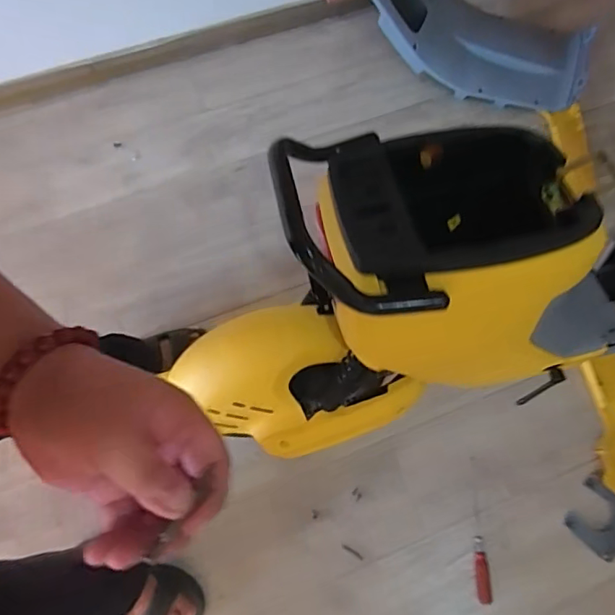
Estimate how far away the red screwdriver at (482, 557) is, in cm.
104.5
